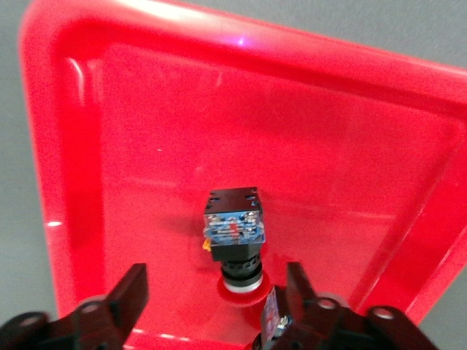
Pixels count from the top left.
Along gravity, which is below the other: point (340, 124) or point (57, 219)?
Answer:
point (340, 124)
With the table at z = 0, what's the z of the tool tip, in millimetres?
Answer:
46 millimeters
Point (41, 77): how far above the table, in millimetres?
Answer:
21 millimeters
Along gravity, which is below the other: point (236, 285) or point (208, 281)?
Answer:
point (208, 281)
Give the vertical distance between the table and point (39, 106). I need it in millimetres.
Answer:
21 millimeters
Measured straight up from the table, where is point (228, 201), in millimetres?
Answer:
23 millimeters
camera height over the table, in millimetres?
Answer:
163 millimeters
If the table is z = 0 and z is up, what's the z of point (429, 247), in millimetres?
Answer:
15 millimeters
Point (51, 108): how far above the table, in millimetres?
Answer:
21 millimeters
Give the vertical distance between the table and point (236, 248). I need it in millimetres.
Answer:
37 millimeters
